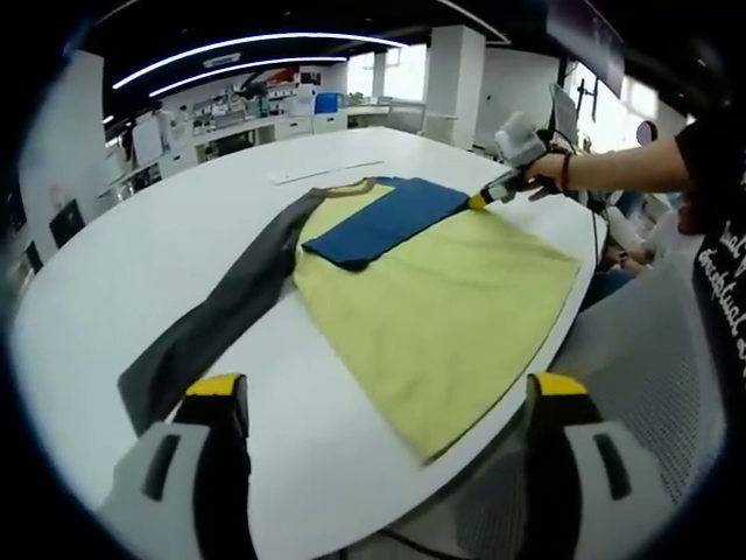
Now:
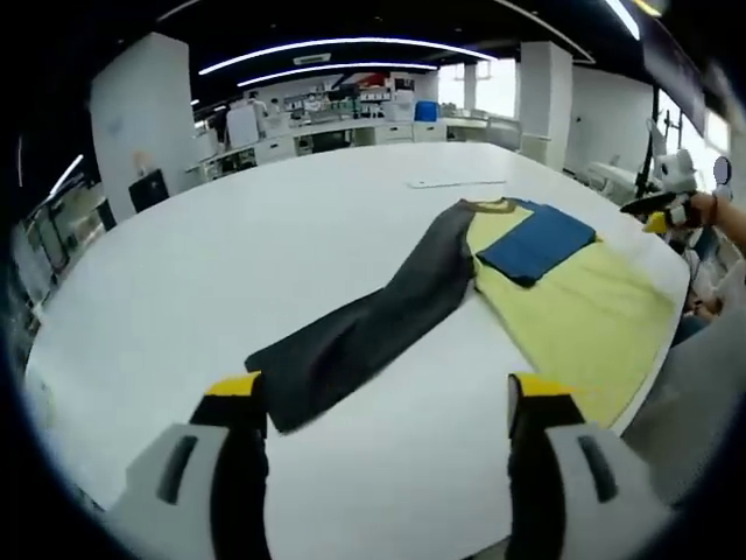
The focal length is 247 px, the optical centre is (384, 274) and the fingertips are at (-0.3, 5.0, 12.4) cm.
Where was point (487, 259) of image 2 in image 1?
[314, 248]
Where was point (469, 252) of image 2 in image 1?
[294, 244]
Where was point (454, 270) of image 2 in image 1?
[272, 266]
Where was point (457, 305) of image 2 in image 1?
[274, 302]
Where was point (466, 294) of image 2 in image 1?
[284, 290]
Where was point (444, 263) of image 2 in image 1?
[265, 261]
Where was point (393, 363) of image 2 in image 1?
[209, 371]
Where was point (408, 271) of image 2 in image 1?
[232, 275]
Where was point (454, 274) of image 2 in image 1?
[271, 271]
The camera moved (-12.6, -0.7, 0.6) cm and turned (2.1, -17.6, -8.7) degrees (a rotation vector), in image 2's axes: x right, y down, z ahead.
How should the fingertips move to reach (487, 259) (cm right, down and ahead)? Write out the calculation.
In image 1: (314, 248)
Lens distortion: too large to triangulate
Depth ≈ 31.3 cm
Right of the camera ≈ 14.0 cm
Down from the camera ≈ -2.0 cm
From the fingertips = (right, down, depth) − fingertips = (14.0, -2.0, 31.3) − (-0.3, 5.0, 12.4) = (14.3, -7.0, 18.9) cm
Would the fingertips close on that exact spot? no
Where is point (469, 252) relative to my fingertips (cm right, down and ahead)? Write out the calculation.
In image 1: (294, 244)
Lens distortion: too large to triangulate
Depth ≈ 31.7 cm
Right of the camera ≈ 11.4 cm
Down from the camera ≈ -2.9 cm
From the fingertips = (right, down, depth) − fingertips = (11.4, -2.9, 31.7) − (-0.3, 5.0, 12.4) = (11.7, -7.9, 19.3) cm
Would the fingertips close on that exact spot? no
